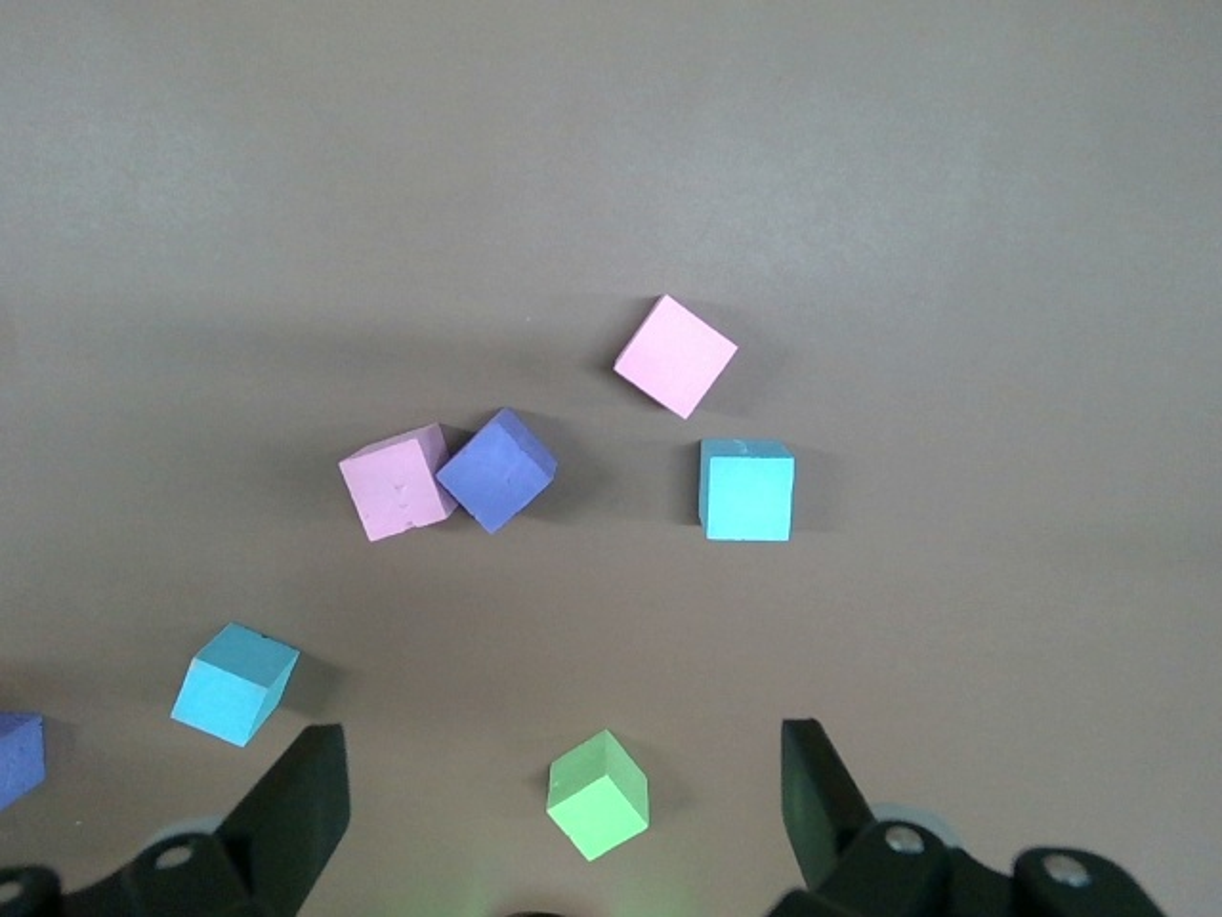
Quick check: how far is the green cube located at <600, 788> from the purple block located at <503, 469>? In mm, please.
267
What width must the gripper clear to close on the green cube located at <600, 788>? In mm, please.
82
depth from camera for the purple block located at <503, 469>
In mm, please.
514
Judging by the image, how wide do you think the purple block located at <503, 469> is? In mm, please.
75
